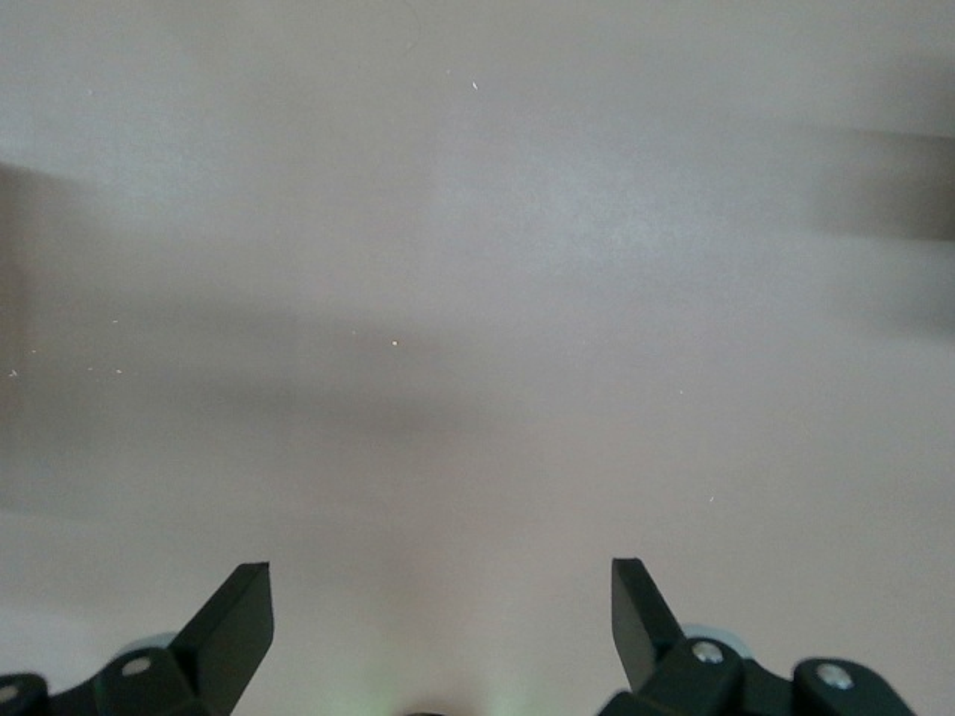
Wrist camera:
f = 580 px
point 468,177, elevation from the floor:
0.0 cm
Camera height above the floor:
61.4 cm
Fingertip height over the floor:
46.5 cm
